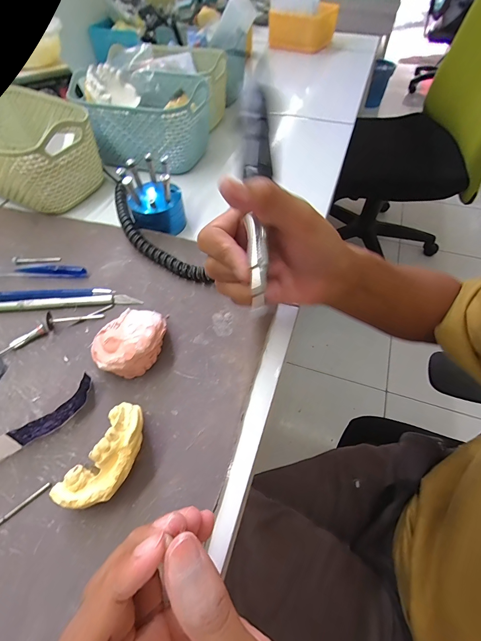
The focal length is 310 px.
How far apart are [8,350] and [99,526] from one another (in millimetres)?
169

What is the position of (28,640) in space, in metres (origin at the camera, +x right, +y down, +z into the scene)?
(-0.113, 0.170, 0.164)

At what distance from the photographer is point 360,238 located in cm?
139.1

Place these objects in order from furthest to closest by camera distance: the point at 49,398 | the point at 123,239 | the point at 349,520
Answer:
the point at 349,520 → the point at 123,239 → the point at 49,398

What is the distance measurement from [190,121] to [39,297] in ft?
0.887

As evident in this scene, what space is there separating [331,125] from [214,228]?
0.457m

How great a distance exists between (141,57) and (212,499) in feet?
1.723

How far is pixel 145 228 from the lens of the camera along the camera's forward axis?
1.114 feet

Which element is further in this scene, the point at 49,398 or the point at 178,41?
the point at 178,41

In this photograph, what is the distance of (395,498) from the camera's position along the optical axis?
387mm

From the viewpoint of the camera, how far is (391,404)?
103.7 cm

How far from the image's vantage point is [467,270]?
139.7cm

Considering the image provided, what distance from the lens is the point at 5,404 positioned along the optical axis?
9.39 inches

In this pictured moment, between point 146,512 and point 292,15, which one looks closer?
point 146,512

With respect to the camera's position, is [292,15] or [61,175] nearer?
[61,175]

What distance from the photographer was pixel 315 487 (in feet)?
1.448

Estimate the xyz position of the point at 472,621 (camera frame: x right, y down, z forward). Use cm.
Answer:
(18.4, 23.9, 24.4)

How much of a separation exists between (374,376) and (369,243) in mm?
661

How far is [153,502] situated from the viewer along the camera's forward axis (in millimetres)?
199

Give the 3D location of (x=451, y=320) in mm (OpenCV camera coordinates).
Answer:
(222, 0, 323)

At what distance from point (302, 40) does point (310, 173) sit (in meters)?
0.332

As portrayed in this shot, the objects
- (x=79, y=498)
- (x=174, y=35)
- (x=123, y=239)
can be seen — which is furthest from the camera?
(x=174, y=35)

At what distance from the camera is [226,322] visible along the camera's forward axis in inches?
11.06
